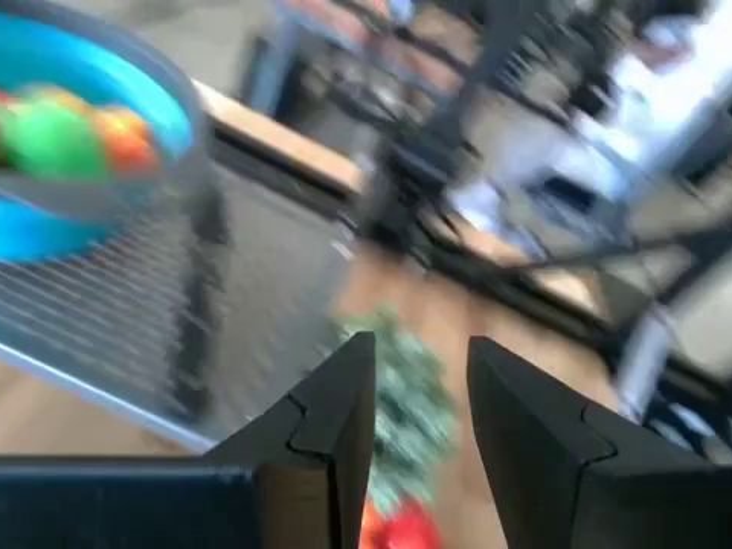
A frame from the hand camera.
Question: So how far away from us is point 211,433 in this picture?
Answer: Around 24.5 centimetres.

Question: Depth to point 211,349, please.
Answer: Around 27.1 centimetres.

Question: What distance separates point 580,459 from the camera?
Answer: Around 5.8 centimetres.

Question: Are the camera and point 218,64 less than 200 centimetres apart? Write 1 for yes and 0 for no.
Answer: 0

